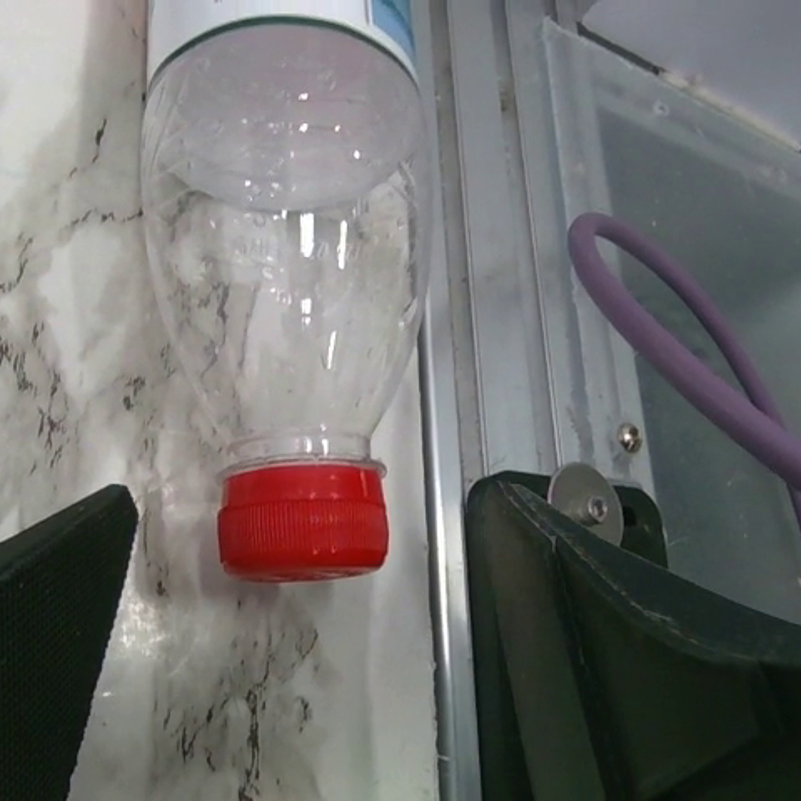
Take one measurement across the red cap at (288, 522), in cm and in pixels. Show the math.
Actual span ≈ 3.1 cm
Opposite edges: (217, 525), (385, 518)
Apparent span = √((385 − 217)² + (525 − 518)²) = 168 px
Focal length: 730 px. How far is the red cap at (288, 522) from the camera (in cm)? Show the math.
Depth = focal length × actual span / apparent span = 730 × 3.1 / 168 = 13.5 cm
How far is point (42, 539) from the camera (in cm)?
10.9
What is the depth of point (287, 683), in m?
0.161
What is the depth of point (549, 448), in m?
0.222
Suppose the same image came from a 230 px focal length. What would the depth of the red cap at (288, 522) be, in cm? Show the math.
Depth = focal length × actual span / apparent span = 230 × 3.1 / 168 = 4.2 cm
